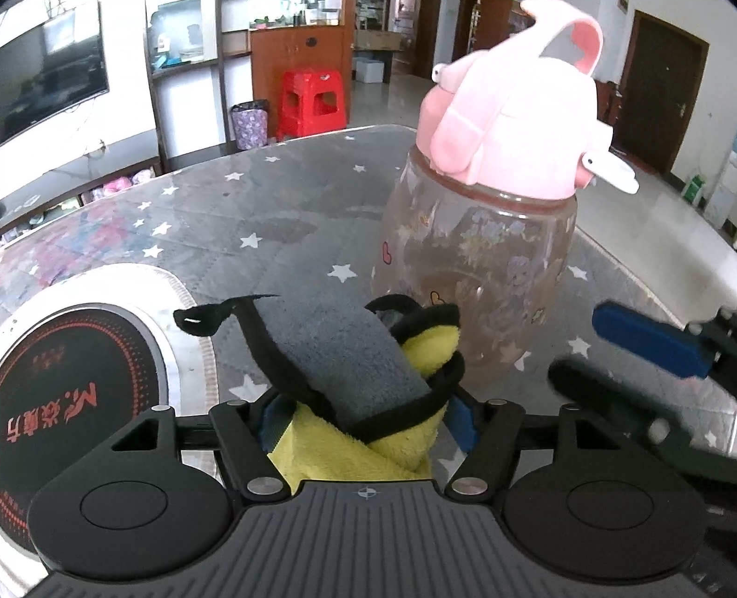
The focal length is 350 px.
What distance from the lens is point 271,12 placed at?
165.1 cm

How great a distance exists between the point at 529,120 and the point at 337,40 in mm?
2469

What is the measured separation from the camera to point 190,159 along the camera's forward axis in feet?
5.772

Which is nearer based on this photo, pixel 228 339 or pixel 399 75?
pixel 228 339

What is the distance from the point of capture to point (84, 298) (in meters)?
0.240

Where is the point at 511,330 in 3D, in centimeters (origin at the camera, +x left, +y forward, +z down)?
(-7.8, 17.8, 1.7)

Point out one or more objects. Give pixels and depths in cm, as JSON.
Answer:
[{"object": "yellow-grey cloth", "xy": [351, 365], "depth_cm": 10.2}, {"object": "red plastic stool", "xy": [313, 103], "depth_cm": 180.7}, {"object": "star-patterned table", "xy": [220, 216], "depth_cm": 32.7}]

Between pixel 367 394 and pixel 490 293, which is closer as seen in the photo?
pixel 367 394

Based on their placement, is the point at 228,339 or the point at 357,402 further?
the point at 228,339

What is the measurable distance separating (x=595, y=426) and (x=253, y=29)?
93.58 inches

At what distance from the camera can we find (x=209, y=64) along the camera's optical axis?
1372 millimetres

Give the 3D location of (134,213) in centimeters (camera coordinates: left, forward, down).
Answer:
(27.1, 33.0, -10.0)

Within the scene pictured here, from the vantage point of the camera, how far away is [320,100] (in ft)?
6.155

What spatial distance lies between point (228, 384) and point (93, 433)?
10.6 cm

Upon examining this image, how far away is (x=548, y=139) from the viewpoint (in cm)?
12.3

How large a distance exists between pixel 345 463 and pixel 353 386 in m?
0.023

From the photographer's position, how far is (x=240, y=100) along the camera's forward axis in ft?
5.893

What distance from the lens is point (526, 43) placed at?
0.329ft
